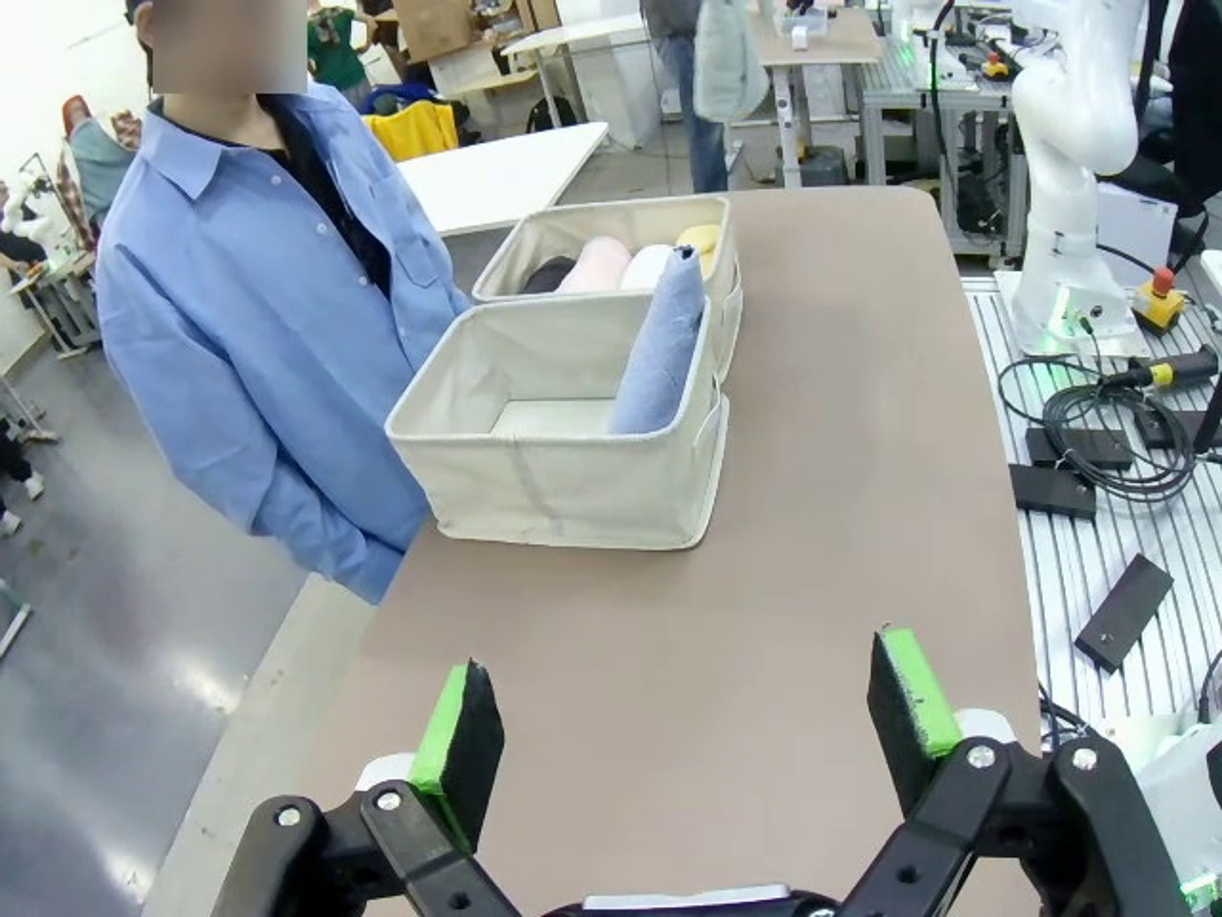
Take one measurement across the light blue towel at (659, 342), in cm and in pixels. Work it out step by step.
True size ≈ 5.3 cm
Opposite edges: (639, 336), (692, 353)
Apparent size = √((692 − 639)² + (353 − 336)²) = 56 px
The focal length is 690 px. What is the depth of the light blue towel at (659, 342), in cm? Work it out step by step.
Distance = focal length × true size / apparent size = 690 × 5.3 / 56 = 65.3 cm
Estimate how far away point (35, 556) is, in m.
2.493
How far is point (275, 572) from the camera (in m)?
2.090
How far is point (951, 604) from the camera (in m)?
0.520
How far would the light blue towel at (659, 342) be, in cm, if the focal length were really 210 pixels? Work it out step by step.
Distance = focal length × true size / apparent size = 210 × 5.3 / 56 = 19.9 cm
